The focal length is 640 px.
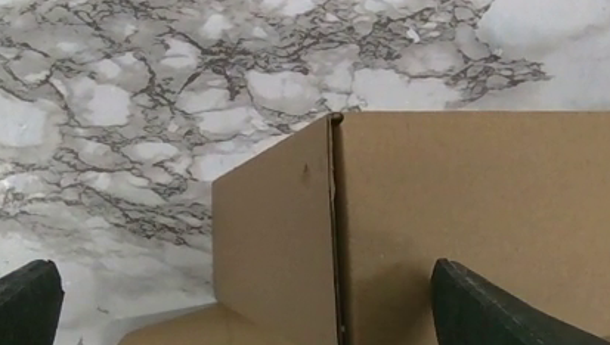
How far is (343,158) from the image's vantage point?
0.506 ft

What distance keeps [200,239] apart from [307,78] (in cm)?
10.3

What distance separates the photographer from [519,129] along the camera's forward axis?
16.8 centimetres

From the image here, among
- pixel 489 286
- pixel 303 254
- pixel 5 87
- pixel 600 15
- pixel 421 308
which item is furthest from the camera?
pixel 600 15

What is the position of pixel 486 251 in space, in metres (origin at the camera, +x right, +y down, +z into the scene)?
(0.045, 0.020, 0.160)

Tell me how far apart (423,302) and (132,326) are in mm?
197

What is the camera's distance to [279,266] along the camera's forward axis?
198 mm

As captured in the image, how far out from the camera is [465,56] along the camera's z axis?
0.38 meters

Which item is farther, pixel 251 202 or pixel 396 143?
pixel 251 202

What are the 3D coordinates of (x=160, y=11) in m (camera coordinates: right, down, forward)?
(-0.073, -0.081, 0.323)

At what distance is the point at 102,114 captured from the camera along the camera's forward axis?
1.019 feet

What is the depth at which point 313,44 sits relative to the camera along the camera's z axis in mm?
346

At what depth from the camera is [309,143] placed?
168 mm

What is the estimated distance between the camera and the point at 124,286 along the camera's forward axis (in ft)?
1.01

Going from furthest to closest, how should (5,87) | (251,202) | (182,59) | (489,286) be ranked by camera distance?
(182,59) → (5,87) → (251,202) → (489,286)

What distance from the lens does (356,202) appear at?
0.501 ft

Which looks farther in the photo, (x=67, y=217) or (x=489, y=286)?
(x=67, y=217)

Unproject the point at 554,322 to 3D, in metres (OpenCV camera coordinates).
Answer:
(0.041, 0.025, 0.106)

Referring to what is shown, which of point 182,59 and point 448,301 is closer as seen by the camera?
point 448,301

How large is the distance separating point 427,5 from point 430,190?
23.6 cm

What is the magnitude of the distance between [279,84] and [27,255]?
0.15 meters

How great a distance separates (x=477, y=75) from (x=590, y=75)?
0.08 meters

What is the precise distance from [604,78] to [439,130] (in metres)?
0.29
